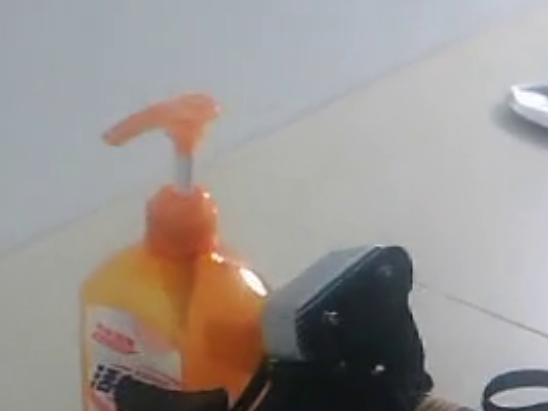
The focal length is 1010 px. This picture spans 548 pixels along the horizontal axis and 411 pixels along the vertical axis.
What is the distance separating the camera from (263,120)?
1.191 meters

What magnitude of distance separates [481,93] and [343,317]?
3.510 ft

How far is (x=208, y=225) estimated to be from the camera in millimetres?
488

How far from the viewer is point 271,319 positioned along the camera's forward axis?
44.1 cm

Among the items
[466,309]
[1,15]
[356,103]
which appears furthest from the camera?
[356,103]

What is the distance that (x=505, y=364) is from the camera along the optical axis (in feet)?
2.719

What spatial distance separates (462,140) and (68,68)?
578mm

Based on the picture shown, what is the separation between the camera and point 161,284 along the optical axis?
48.1cm

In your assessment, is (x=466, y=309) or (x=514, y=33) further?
(x=514, y=33)

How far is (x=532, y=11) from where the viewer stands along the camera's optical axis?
1.895 meters

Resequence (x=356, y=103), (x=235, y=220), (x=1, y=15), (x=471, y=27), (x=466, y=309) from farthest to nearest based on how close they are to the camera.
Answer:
(x=471, y=27), (x=356, y=103), (x=235, y=220), (x=466, y=309), (x=1, y=15)

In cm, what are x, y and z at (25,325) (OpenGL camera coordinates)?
(-19.8, -9.6, -79.7)

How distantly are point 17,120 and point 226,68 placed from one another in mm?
306

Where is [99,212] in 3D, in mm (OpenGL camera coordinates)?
(-170, -7, -978)

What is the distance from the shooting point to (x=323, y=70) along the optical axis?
1.274 meters

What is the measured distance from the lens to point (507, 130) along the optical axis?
1322mm

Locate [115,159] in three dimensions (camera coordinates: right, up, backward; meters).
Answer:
(-0.152, 0.044, -0.971)

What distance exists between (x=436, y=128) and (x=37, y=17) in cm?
62.8

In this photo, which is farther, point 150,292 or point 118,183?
point 118,183

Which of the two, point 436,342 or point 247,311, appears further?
point 436,342

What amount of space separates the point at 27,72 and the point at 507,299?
18.44 inches

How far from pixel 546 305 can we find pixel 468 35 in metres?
0.825

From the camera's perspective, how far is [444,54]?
159.7 centimetres
